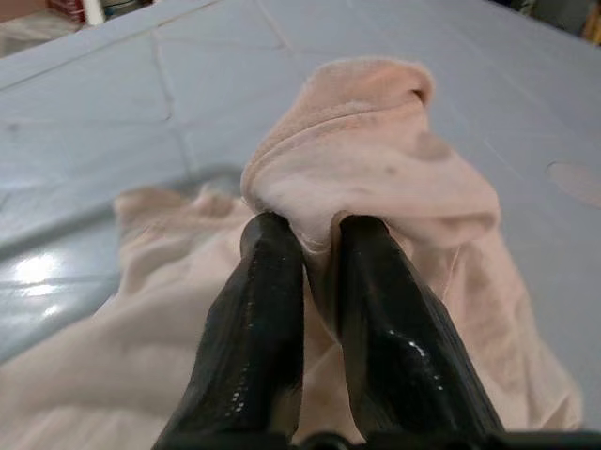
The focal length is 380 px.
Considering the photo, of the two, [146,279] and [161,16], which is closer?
[146,279]

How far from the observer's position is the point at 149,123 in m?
0.252

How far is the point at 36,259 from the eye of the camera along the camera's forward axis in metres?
0.177

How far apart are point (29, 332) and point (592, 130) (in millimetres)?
465

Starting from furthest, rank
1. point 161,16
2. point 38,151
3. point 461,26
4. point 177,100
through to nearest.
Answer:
point 461,26 → point 161,16 → point 177,100 → point 38,151

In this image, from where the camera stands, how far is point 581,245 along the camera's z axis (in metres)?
0.253

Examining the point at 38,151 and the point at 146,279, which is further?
the point at 38,151

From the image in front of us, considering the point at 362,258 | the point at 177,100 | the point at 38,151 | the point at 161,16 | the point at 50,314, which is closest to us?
the point at 362,258

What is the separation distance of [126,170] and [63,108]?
7.2 centimetres

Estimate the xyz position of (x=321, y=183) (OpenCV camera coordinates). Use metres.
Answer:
(0.005, -0.008, 0.081)

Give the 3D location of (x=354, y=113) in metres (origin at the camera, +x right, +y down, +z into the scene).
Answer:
(0.014, -0.026, 0.095)

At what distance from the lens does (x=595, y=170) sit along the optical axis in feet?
1.054

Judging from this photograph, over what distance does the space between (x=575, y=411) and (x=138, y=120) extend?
27.5 centimetres

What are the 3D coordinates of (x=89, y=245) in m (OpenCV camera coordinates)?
(-0.100, 0.012, 0.185)

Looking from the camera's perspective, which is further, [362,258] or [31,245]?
[31,245]

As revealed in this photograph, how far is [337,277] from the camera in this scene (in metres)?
0.077

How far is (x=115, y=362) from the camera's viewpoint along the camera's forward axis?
0.445ft

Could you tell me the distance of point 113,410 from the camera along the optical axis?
0.123m

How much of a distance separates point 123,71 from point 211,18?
0.126m

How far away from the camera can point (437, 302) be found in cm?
6.6

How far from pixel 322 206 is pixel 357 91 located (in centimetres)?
3.6

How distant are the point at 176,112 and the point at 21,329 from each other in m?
0.163

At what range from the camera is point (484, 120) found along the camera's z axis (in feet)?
1.115
